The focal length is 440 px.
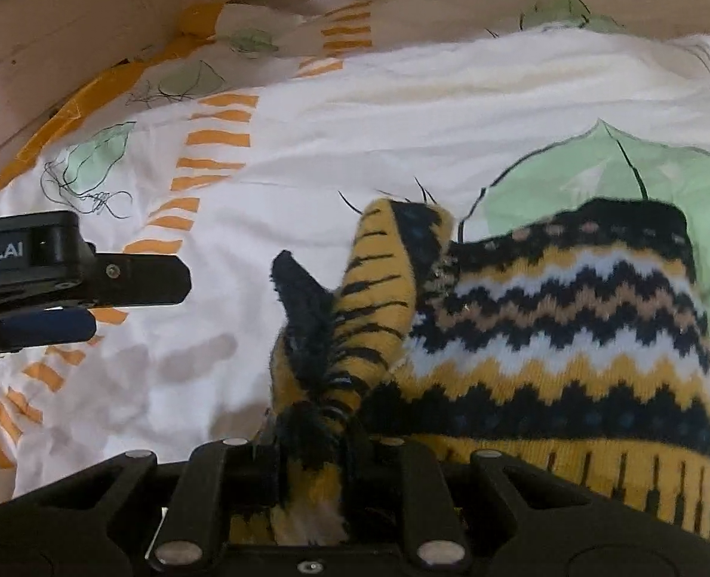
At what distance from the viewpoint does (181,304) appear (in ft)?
1.06

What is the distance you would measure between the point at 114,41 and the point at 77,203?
58.2 cm

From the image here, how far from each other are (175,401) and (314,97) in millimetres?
415

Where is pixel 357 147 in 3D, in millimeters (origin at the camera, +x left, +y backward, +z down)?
(-4, -439, -143)

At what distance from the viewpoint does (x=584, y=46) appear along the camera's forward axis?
1.438 feet

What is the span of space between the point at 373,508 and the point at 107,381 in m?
0.26

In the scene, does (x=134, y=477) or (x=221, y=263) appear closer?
(x=134, y=477)

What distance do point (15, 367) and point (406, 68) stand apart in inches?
20.66

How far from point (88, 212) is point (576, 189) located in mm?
581

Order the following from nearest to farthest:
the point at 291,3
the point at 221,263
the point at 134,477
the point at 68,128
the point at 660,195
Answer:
the point at 134,477
the point at 660,195
the point at 221,263
the point at 68,128
the point at 291,3

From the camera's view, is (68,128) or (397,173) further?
(68,128)

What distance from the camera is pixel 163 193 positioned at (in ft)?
1.75

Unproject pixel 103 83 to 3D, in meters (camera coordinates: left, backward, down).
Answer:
(0.513, -0.763, -0.448)

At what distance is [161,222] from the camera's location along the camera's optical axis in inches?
17.73

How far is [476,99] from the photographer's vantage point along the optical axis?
461 mm

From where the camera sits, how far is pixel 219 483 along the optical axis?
7.3cm

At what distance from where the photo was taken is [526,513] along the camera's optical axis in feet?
0.21

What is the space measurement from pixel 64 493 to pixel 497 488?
80 mm

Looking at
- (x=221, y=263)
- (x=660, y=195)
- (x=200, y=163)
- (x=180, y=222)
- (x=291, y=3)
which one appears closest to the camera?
(x=660, y=195)

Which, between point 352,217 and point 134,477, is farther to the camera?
point 352,217

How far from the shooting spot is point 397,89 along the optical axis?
49.4 centimetres

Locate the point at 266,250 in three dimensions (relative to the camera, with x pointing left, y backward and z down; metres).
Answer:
(0.070, -0.350, -0.031)

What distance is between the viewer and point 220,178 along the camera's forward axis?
1.587 ft
